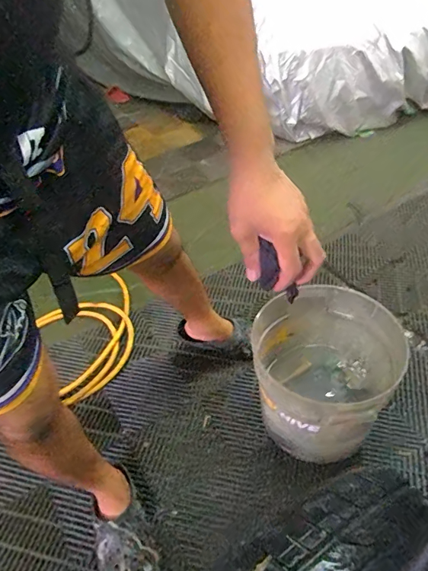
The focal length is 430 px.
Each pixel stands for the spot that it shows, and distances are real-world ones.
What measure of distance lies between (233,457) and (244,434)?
0.060 metres

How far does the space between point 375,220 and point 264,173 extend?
4.353 feet

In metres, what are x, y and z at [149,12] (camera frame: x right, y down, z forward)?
(-0.314, -1.334, 2.107)

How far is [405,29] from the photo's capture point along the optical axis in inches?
72.52

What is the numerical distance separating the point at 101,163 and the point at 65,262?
0.460 ft

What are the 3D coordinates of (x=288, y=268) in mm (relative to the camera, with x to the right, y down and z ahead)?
(81, -19, 471)

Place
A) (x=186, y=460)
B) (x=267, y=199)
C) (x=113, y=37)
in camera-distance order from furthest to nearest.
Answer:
1. (x=113, y=37)
2. (x=186, y=460)
3. (x=267, y=199)

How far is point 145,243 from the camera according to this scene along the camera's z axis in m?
0.717

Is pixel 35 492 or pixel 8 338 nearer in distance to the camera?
pixel 8 338

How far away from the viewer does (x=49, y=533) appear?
0.920 metres

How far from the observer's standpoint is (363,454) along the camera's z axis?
3.320 ft

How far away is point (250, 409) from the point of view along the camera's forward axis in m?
1.098

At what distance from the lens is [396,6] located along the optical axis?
185.9cm

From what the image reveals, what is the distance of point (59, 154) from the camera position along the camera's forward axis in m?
0.505

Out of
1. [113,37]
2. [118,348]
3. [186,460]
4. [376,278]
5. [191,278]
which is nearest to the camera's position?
[191,278]

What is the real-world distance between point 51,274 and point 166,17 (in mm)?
2006

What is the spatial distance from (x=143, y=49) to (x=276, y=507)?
2113mm

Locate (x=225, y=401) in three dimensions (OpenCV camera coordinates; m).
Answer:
(0.031, 0.304, 1.128)

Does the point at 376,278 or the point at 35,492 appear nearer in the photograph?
the point at 35,492

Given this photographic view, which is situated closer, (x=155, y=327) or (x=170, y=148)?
(x=155, y=327)

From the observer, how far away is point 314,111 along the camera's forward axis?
1965 mm

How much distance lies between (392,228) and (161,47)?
56.92 inches

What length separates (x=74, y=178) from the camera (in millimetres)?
538
